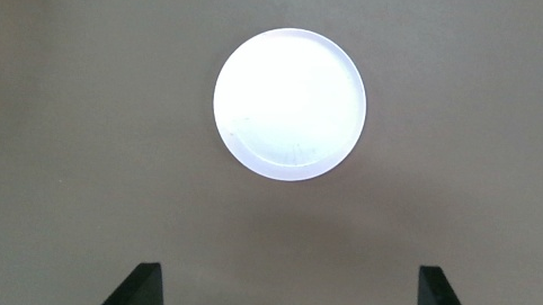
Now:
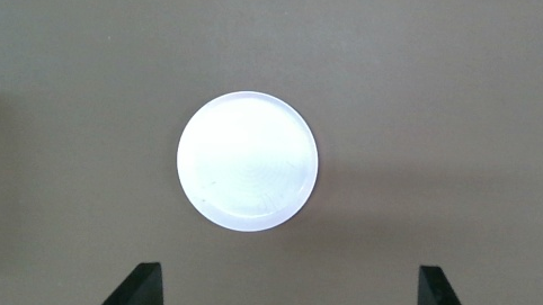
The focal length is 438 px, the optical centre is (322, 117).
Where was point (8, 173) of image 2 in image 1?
[34, 53]
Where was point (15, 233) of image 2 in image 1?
[27, 117]
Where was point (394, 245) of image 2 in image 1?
[417, 232]
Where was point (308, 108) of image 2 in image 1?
[367, 66]
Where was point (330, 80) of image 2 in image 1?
[398, 43]
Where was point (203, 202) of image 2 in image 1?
[231, 135]
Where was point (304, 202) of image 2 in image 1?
[338, 162]
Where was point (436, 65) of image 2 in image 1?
[514, 57]
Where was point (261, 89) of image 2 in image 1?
[324, 33]
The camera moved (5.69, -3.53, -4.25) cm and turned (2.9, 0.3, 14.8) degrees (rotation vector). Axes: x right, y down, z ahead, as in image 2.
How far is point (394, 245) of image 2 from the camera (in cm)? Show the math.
Same point in image 1: (417, 232)
Lens distortion: small
Corrected for the turn = (417, 232) rotated by (-2.9, -0.3, -14.8) degrees = (445, 227)
Disparity in x = 445 - 394 = 51 px
Pixels from centre = 445 - 322 = 123 px
Depth = (focal length · move right - pixels from centre · move ahead) / disparity = (438 · 5.69 - 123 · (-4.25)) / 51 = (2492.22 - (-522.75)) / 51 = 3014.97 / 51 = 59.1 cm
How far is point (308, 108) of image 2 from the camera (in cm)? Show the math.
Same point in image 1: (367, 66)
Lens distortion: small
Corrected for the turn = (367, 66) rotated by (-2.9, -0.3, -14.8) degrees = (353, 79)
Disparity in x = 353 - 308 = 45 px
Pixels from centre = 353 - 322 = 31 px
Depth = (focal length · move right - pixels from centre · move ahead) / disparity = (438 · 5.69 - 31 · (-4.25)) / 45 = (2492.22 - (-131.75)) / 45 = 2623.97 / 45 = 58.3 cm
